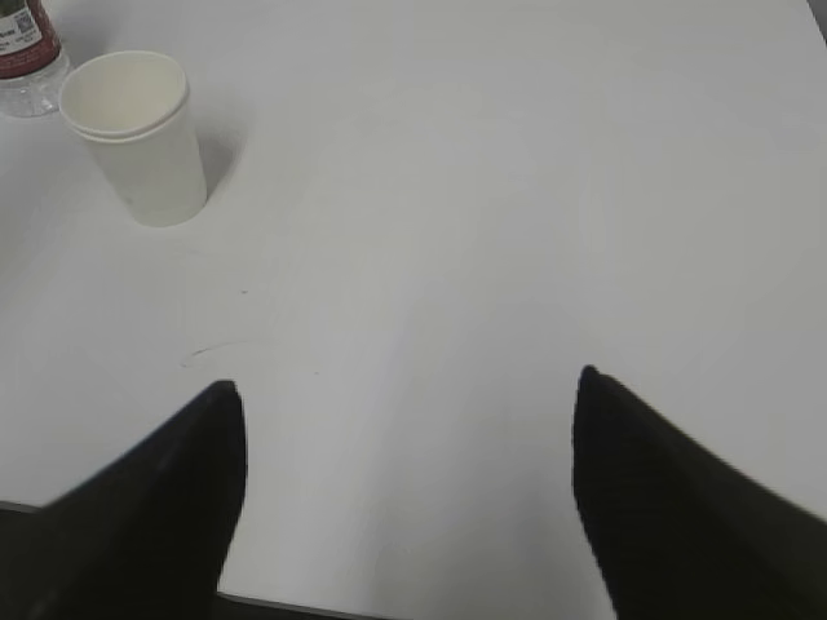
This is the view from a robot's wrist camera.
Q: Compute the real length of the cup at [124, 100].
A: 10.2 cm
Q: For the log: distance between the bottle at [35, 67] and the cup at [124, 100]?
A: 11.6 cm
Q: I need to know which is nearer the camera, the cup at [124, 100] or the bottle at [35, 67].
A: the cup
